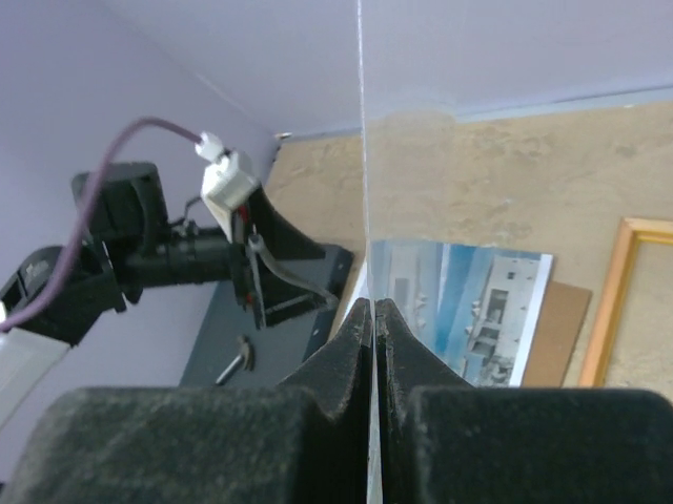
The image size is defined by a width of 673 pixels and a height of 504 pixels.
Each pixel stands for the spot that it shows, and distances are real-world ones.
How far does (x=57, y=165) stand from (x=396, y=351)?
0.842 meters

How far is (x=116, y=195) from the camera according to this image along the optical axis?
415 mm

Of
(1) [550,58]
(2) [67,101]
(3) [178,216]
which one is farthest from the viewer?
(3) [178,216]

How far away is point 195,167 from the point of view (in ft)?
3.118

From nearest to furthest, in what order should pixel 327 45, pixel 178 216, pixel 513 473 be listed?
pixel 513 473
pixel 327 45
pixel 178 216

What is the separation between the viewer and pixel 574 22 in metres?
0.514

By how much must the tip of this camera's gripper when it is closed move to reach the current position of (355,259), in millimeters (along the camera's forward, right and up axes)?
(613, 21, 4)

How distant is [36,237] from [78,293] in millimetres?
422

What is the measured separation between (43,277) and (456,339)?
456 mm

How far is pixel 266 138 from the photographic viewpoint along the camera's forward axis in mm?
1072

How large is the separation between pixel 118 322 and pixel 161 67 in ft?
1.573

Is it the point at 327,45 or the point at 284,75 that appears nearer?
the point at 327,45

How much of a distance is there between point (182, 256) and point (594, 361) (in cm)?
44.6

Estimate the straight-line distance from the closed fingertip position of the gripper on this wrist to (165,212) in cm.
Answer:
34.8

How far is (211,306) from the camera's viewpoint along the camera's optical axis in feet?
2.958

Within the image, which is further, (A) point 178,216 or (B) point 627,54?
(A) point 178,216

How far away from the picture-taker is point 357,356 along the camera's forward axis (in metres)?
0.093

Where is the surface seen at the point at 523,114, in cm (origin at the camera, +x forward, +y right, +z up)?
(66.0, 27.9, 20.5)

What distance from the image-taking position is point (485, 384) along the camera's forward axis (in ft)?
1.785

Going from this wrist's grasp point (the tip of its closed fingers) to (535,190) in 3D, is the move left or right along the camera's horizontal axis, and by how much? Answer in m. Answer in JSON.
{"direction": "right", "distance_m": 0.260}

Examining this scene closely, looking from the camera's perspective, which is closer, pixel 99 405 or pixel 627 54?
pixel 99 405

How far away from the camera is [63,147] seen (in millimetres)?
786

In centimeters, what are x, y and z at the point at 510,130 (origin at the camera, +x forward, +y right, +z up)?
(66.4, 26.1, 18.2)

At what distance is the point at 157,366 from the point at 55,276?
54.2cm

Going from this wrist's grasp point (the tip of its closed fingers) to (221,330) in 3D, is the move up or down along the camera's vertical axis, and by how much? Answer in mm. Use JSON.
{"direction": "down", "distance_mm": 126}

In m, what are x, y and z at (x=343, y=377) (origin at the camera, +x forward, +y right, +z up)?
(0.082, 0.001, -0.023)

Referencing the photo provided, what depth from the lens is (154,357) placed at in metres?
0.900
